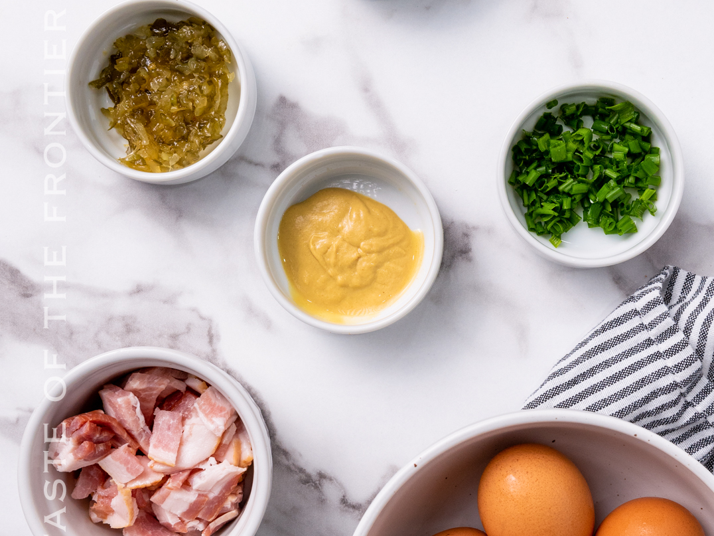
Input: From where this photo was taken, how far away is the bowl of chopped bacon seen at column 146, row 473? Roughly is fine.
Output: 17 inches
